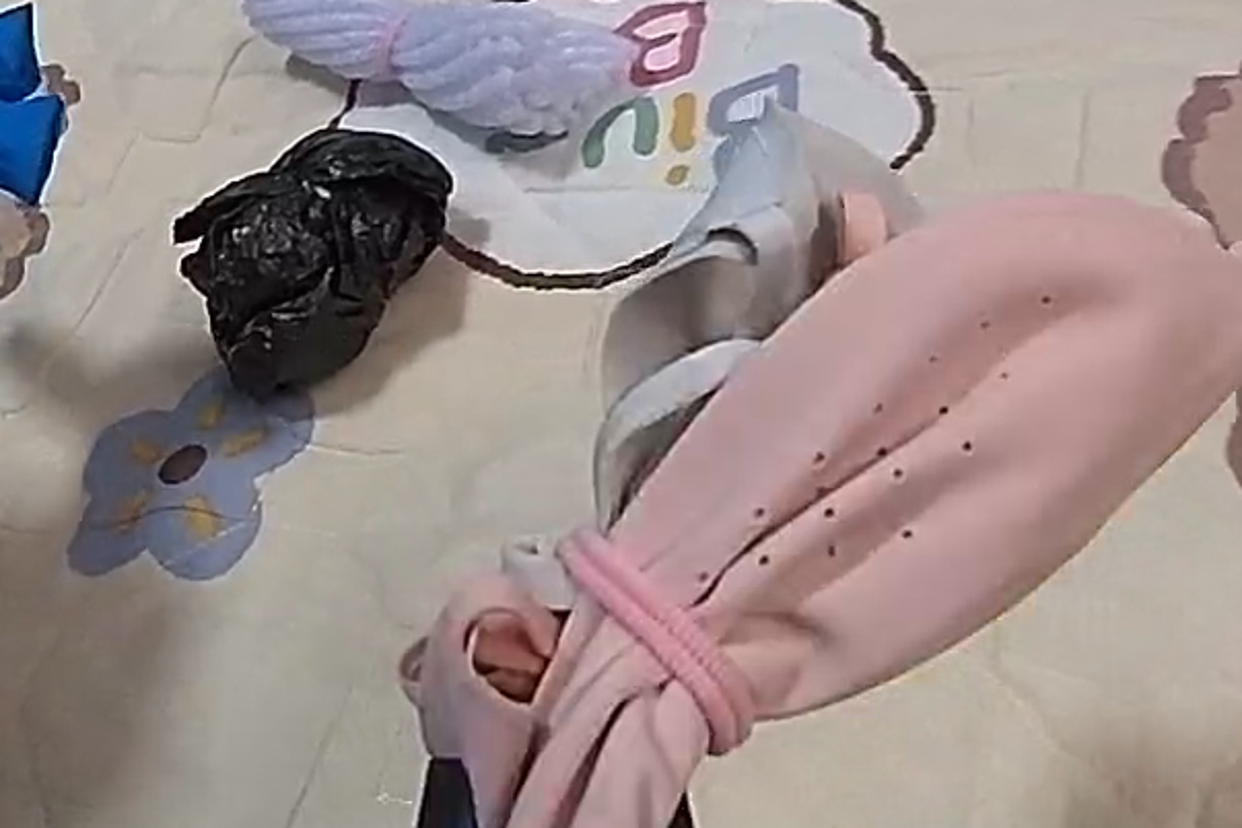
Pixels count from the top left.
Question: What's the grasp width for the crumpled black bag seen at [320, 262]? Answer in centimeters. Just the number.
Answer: 5.4

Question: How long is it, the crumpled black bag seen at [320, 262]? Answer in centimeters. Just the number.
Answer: 7.8

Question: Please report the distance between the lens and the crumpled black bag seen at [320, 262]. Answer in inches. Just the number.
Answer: 12.9

